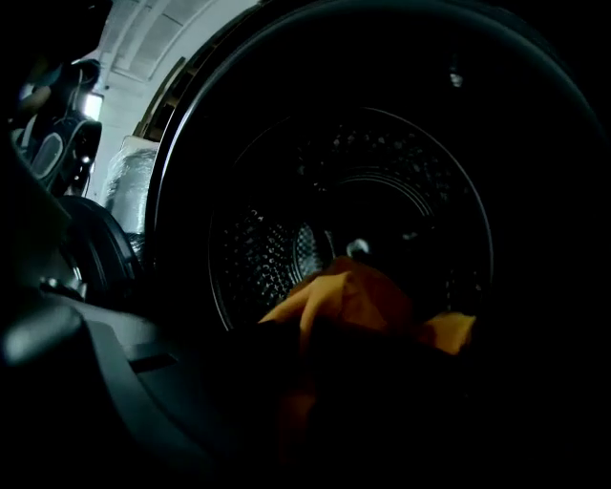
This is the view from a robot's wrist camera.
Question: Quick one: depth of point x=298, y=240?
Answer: Relative to the camera, point x=298, y=240 sits at a depth of 0.558m.

